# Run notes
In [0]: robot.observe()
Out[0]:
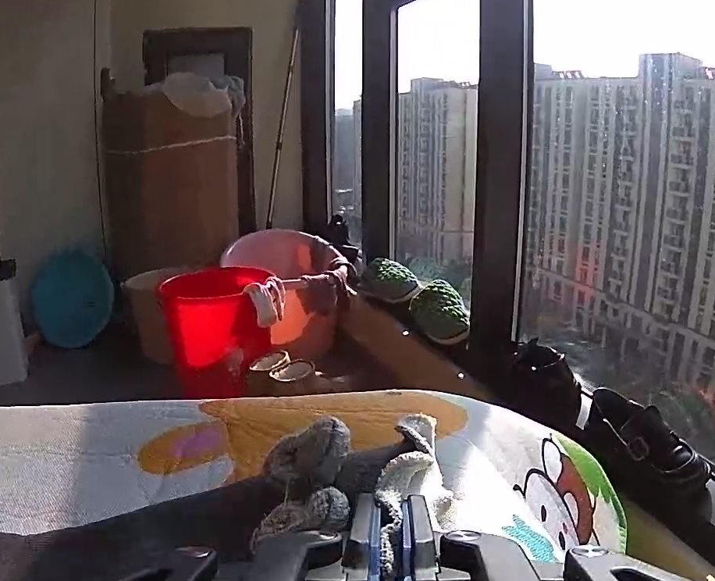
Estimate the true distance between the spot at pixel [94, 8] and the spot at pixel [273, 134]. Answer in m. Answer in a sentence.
The vector from the spot at pixel [94, 8] to the spot at pixel [273, 134] has a length of 0.92 m.
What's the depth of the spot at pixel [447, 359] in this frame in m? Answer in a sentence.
The distance between the lens and the spot at pixel [447, 359] is 1.30 m.
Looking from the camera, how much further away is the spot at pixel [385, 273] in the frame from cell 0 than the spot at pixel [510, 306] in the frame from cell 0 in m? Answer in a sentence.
The depth of the spot at pixel [385, 273] in the frame from cell 0 minus the depth of the spot at pixel [510, 306] in the frame from cell 0 comes out to 0.43 m.
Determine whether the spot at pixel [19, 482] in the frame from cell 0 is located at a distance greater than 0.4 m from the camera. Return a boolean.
False
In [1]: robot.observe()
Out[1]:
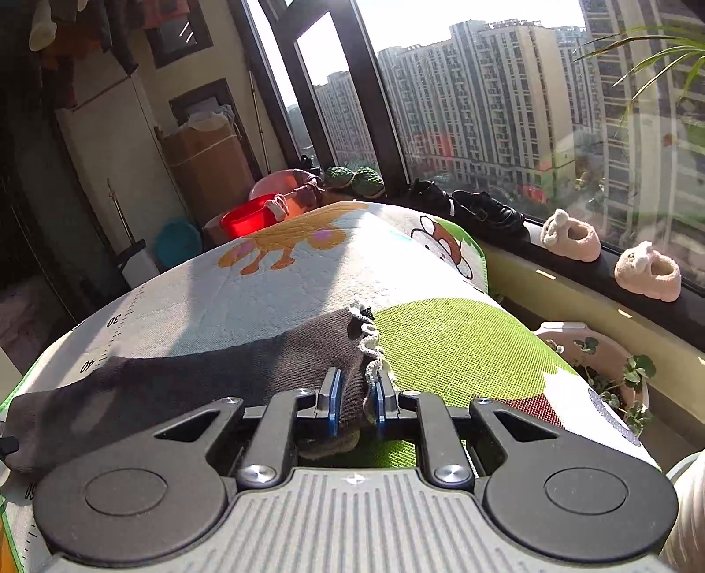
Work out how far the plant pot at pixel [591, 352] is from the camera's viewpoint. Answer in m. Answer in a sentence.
The z-distance from the camera to the plant pot at pixel [591, 352] is 0.52 m.
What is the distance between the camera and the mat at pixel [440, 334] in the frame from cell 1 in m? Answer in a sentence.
The photo places the mat at pixel [440, 334] in the frame from cell 1 at a depth of 0.21 m.
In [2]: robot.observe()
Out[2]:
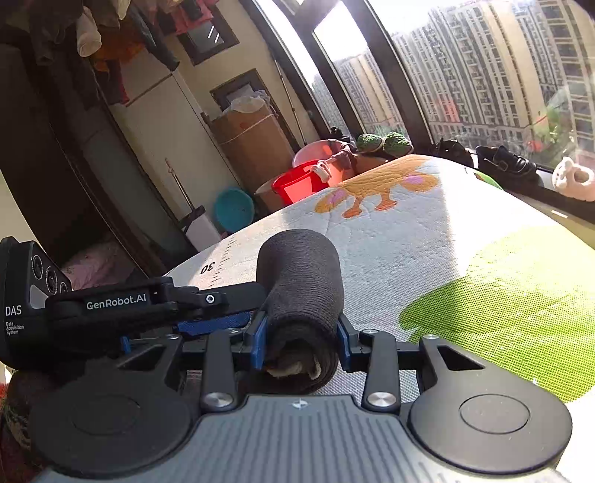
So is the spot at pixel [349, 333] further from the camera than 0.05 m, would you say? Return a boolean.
True
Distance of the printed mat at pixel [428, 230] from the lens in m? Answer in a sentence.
The printed mat at pixel [428, 230] appears at a camera distance of 0.24 m.
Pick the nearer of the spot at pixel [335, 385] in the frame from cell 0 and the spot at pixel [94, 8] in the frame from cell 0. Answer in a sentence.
Comparing the spot at pixel [335, 385] in the frame from cell 0 with the spot at pixel [94, 8] in the frame from cell 0, the nearer to the camera is the spot at pixel [335, 385] in the frame from cell 0.
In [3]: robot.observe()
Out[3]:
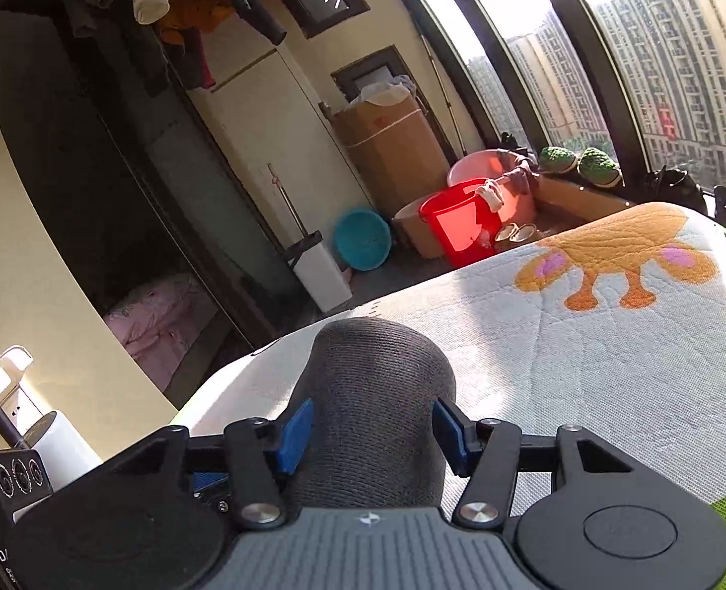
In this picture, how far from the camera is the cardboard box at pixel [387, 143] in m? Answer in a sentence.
Looking through the camera, the cardboard box at pixel [387, 143] is about 1.85 m away.
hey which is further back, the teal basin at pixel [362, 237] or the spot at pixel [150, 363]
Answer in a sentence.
Depth comparison of the teal basin at pixel [362, 237] and the spot at pixel [150, 363]: the farther is the teal basin at pixel [362, 237].
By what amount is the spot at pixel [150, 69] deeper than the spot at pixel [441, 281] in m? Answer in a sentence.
In this image, the spot at pixel [150, 69] is behind the spot at pixel [441, 281] by roughly 0.58 m.
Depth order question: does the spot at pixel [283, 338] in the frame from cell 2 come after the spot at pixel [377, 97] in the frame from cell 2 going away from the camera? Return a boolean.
False
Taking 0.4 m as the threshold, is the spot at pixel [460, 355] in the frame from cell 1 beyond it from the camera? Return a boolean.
False
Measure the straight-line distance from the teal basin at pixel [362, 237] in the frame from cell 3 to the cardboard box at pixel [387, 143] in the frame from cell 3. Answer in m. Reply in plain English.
Straight-line distance, the teal basin at pixel [362, 237] in the frame from cell 3 to the cardboard box at pixel [387, 143] in the frame from cell 3: 0.57 m.
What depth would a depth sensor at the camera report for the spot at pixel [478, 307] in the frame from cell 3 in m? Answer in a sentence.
Relative to the camera, the spot at pixel [478, 307] in the frame from cell 3 sits at a depth of 0.33 m.
